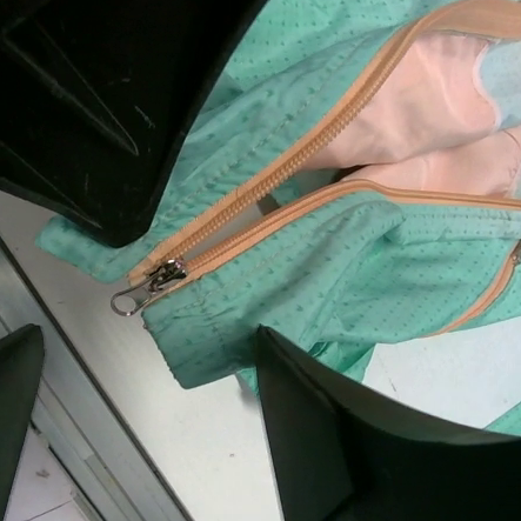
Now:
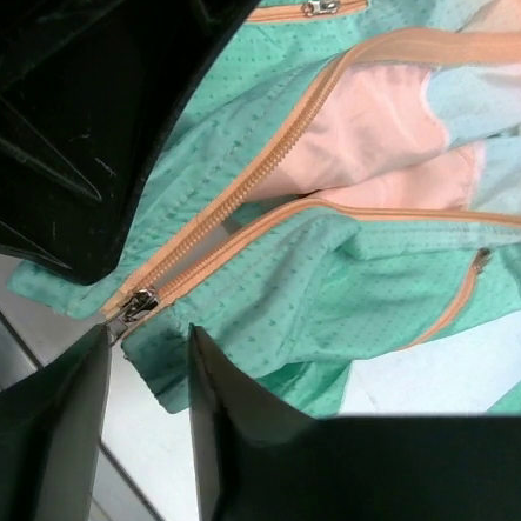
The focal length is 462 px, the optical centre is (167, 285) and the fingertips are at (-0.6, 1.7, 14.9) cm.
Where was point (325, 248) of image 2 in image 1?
[364, 239]
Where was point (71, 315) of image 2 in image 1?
[96, 278]
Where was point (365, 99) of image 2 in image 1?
[416, 71]
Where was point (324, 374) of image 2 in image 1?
[344, 355]
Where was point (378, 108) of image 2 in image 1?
[428, 82]
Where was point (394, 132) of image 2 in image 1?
[443, 108]
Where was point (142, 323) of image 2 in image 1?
[166, 294]
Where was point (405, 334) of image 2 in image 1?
[434, 321]
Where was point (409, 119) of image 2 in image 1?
[460, 95]
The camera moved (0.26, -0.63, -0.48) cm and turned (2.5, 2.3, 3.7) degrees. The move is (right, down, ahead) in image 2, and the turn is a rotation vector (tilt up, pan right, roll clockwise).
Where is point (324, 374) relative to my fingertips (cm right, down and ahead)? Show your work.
Same point in image 1: (344, 355)
Lens distortion: small
With the camera's turn undone = (344, 355) rotated by (-2.5, -2.3, -3.7) degrees = (329, 364)
Shift in y = 364 - 374 = -10 px
Pixels from centre = 364 - 285 = 79 px
Depth = (focal length · move down - pixels from centre · move ahead) / shift = (462 · (-0.63) - 79 · (-0.48)) / (-10) = (-291.06 - (-37.92)) / (-10) = -253.14 / (-10) = 25.3 cm
Right of the camera = (x - centre x) · depth / focal length = (324 - 167) · 25.3 / 462 = 8.6 cm
Down from the camera = (y - centre y) · depth / focal length = (374 - 285) · 25.3 / 462 = 4.9 cm
From the fingertips = (right, down, depth) - fingertips = (8.6, 4.9, 25.3) - (-0.6, 1.7, 14.9) = (9.2, 3.2, 10.4) cm
Between the fingers? no
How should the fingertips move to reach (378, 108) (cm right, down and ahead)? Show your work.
Same point in image 1: (428, 82)
Lens distortion: small, but the point shifts too little to triangulate reliably
Depth by eye ≈ 24.8 cm
Right of the camera = (x - centre x) · depth / focal length = (378 - 167) · 24.8 / 462 = 11.3 cm
Down from the camera = (y - centre y) · depth / focal length = (108 - 285) · 24.8 / 462 = -9.5 cm
From the fingertips = (right, down, depth) - fingertips = (11.3, -9.5, 24.8) - (-0.6, 1.7, 14.9) = (11.9, -11.2, 9.9) cm
Between the fingers? no
